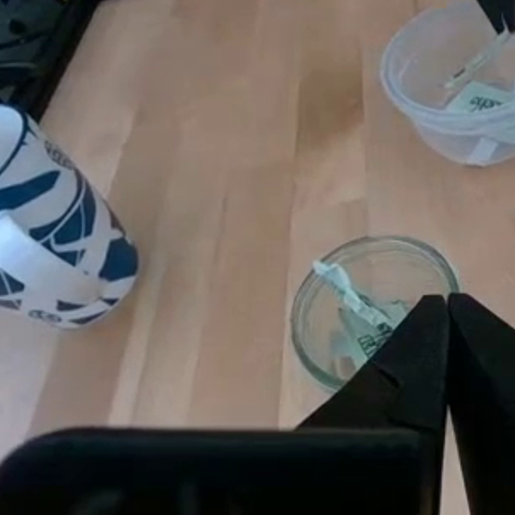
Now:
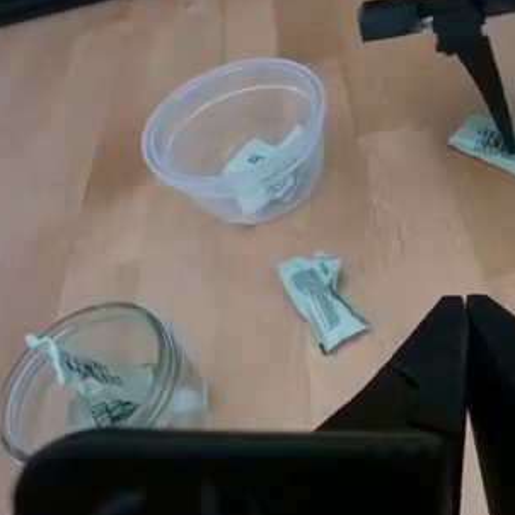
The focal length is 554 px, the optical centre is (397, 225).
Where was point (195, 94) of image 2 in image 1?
[423, 30]
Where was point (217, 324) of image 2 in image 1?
[462, 266]
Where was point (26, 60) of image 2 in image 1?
[214, 7]
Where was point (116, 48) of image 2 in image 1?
out of view
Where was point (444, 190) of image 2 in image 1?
out of view
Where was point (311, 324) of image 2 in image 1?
out of view
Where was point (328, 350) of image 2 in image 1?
out of view
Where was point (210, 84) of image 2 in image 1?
[438, 19]
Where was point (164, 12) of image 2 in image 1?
out of view
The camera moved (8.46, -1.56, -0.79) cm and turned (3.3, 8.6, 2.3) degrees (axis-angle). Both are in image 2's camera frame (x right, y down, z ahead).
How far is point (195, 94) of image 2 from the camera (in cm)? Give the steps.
Match in image 1: (423, 30)
Lens distortion: small
Corrected for the turn = (423, 30) rotated by (-3.3, -8.6, -2.3) degrees = (333, 65)
Shift in x = 333 - 195 = 138 px
Pixels from centre = 333 - 397 = -64 px
Depth = (focal length × move right - pixels from centre × move ahead) / shift = (554 × 8.46 - (-64) × (-0.79)) / 138 = (4686.84 - 50.56) / 138 = 4636.28 / 138 = 33.6 cm
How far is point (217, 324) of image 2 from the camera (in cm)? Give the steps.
Match in image 1: (462, 266)
Lens distortion: small
Corrected for the turn = (462, 266) rotated by (-3.3, -8.6, -2.3) degrees = (381, 297)
Shift in x = 381 - 217 = 164 px
Pixels from centre = 381 - 397 = -16 px
Depth = (focal length × move right - pixels from centre × move ahead) / shift = (554 × 8.46 - (-16) × (-0.79)) / 164 = (4686.84 - 12.64) / 164 = 4674.2 / 164 = 28.5 cm
